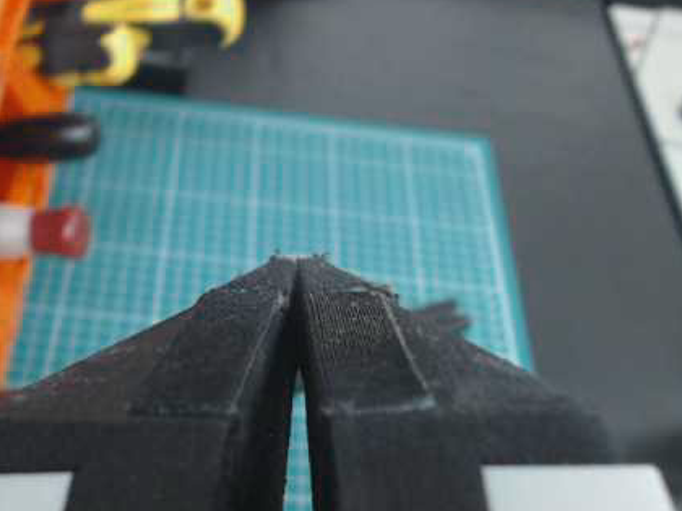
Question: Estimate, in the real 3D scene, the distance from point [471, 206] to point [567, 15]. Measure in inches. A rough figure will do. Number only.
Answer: 10

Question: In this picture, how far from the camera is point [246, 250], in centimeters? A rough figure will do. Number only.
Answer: 58

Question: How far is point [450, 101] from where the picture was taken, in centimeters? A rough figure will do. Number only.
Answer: 71

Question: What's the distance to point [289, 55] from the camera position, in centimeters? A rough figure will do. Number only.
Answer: 71

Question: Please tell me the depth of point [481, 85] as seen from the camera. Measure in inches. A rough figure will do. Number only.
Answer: 29

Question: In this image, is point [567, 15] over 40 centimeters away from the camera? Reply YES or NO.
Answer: YES

